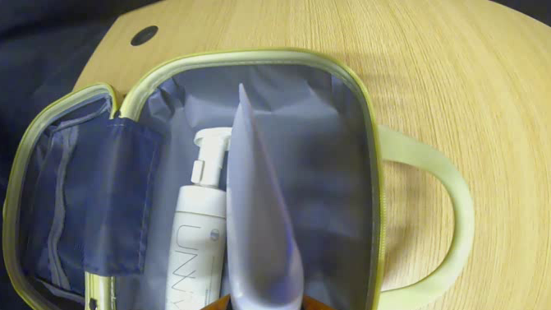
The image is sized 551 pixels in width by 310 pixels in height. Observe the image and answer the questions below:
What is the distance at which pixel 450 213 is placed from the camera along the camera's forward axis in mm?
199

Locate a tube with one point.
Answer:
(258, 226)

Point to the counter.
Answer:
[511, 153]

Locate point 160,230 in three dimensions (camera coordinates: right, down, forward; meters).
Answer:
(-0.110, 0.080, 0.227)

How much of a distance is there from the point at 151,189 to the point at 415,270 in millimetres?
261

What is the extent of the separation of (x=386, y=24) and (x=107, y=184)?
390 millimetres

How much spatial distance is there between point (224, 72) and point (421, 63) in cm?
22.7

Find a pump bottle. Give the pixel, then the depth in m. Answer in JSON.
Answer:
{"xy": [195, 243], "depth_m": 0.186}

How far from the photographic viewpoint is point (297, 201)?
0.729 feet

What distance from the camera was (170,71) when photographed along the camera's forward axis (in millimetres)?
237

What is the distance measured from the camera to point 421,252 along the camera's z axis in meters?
0.191

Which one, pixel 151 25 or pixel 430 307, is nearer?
pixel 430 307

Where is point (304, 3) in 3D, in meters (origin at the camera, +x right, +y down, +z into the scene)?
(0.046, -0.259, 0.338)

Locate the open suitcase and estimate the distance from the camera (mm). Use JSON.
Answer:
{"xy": [258, 58], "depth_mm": 221}

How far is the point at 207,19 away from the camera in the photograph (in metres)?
0.362

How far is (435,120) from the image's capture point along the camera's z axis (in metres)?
0.239

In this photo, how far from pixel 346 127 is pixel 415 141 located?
0.204ft

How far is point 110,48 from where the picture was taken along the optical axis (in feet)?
1.299

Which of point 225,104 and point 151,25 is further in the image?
point 151,25

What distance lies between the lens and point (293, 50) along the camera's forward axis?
20.9 centimetres
